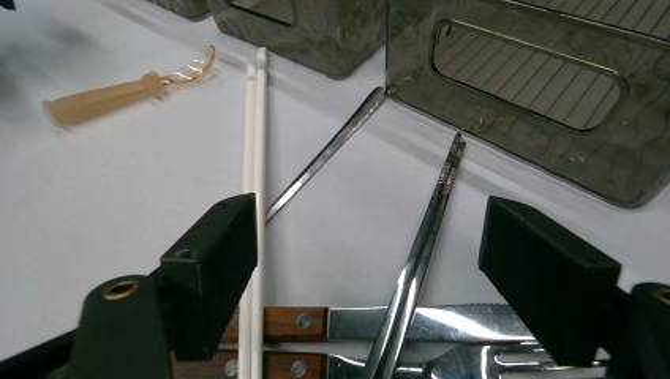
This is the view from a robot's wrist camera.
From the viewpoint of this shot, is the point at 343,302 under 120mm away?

No

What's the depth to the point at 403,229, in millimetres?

168mm

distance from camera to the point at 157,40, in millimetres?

317mm

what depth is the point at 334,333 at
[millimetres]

139mm

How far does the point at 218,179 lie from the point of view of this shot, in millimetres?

203mm

